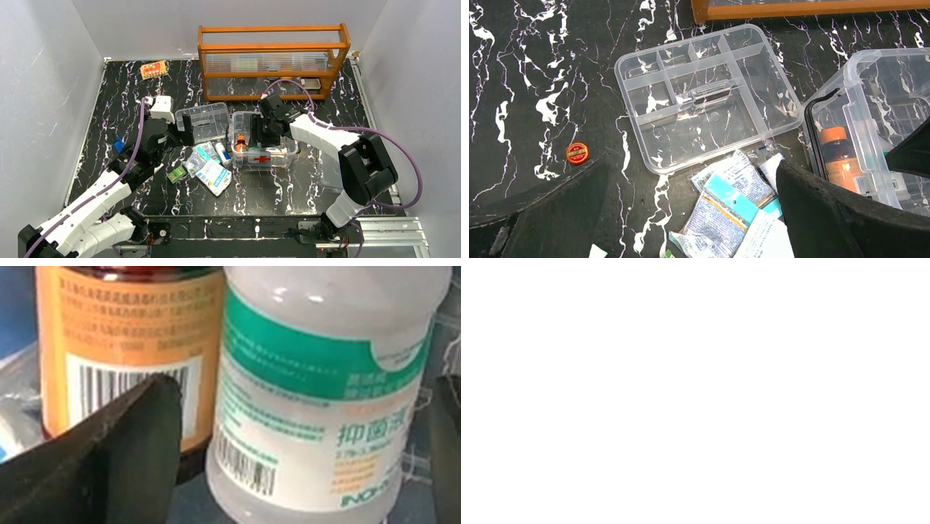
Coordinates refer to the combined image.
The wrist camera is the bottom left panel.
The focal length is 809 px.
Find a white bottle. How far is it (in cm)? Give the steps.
Position in the image: (326, 291)
Endpoints: (223, 271), (433, 322)
Span in the image = √((433 - 223)² + (322 - 271)²) = 216 px
Physical span ≈ 4.2 cm
Depth = focal length · physical span / span in the image = 809 · 4.2 / 216 = 15.7 cm
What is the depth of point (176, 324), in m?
0.166
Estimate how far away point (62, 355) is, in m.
0.171
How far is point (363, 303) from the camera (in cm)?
14.9
